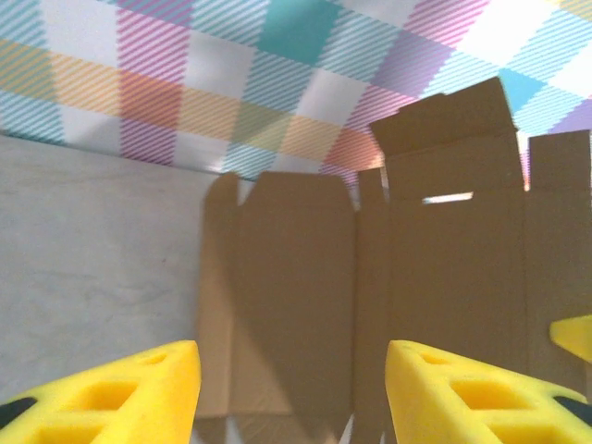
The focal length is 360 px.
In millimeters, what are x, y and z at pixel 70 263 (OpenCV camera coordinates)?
(-306, 56, 500)

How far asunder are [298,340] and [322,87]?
379 millimetres

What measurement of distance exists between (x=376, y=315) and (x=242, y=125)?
391 mm

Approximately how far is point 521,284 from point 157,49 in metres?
0.506

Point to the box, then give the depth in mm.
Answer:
(305,305), 341 mm

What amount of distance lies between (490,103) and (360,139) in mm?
319

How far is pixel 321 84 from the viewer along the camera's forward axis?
1.780 feet

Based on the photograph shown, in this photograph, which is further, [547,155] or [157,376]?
[547,155]

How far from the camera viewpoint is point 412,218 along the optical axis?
36.0cm

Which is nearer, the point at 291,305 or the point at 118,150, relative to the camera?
the point at 291,305

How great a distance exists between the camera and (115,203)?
1.885 feet

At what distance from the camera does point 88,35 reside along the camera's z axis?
0.467 m

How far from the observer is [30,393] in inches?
2.58

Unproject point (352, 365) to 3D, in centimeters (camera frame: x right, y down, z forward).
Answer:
(5.8, 13.3, 33.9)

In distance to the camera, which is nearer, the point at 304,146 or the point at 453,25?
the point at 453,25

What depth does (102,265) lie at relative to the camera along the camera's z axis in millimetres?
515

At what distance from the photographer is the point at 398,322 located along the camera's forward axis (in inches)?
13.55

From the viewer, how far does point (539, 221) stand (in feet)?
1.003
